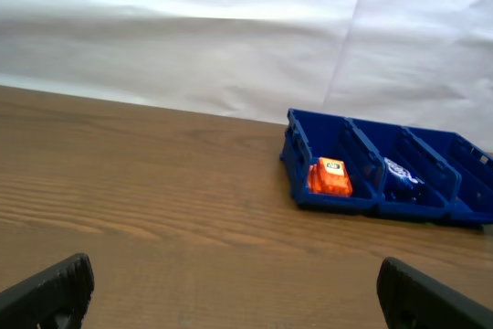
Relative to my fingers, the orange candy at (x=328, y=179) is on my right.
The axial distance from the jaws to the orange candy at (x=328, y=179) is 27.4 centimeters.
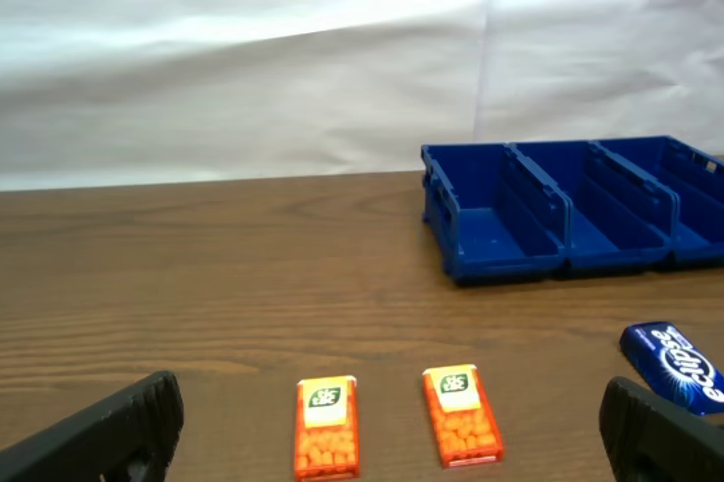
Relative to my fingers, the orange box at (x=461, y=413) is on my right.
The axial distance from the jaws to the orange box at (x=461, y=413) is 12.6 centimeters.
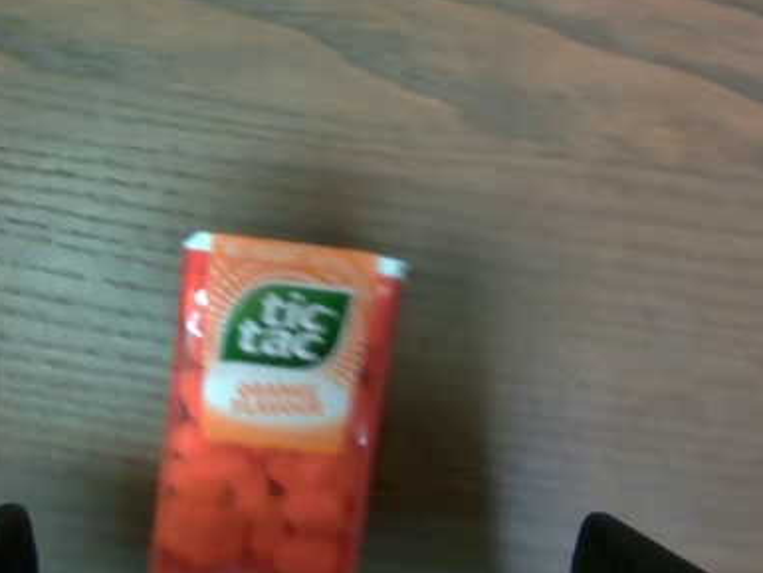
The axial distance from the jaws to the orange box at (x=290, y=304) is 2.8 centimeters.
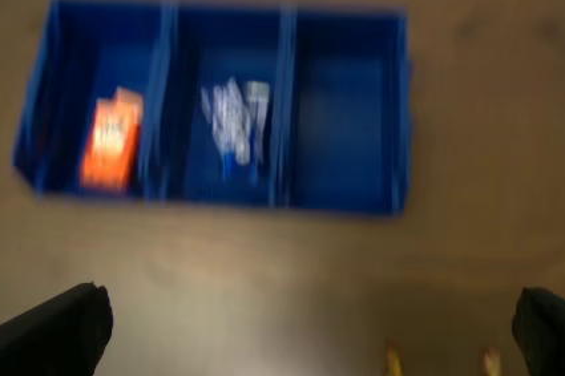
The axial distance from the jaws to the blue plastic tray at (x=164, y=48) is 26.5 centimeters.
